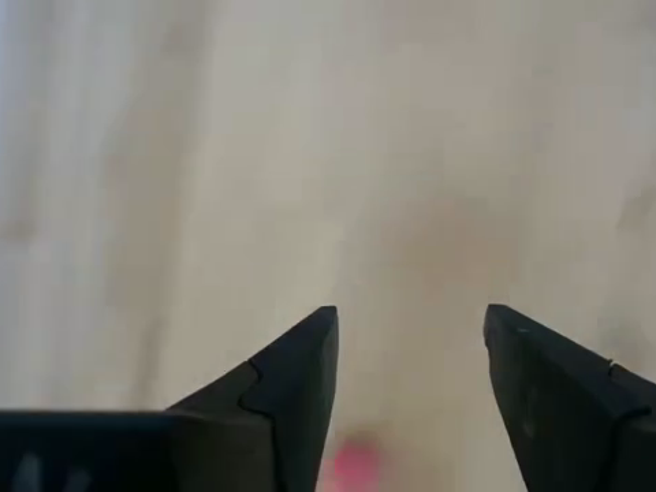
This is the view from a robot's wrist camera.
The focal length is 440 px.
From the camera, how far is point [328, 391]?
9 centimetres or so.
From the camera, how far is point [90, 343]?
27 centimetres or so.
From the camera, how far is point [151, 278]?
26 centimetres or so.
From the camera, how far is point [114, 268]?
27 centimetres or so.
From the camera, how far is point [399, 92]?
23 centimetres or so.
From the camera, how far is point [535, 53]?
22 centimetres or so.
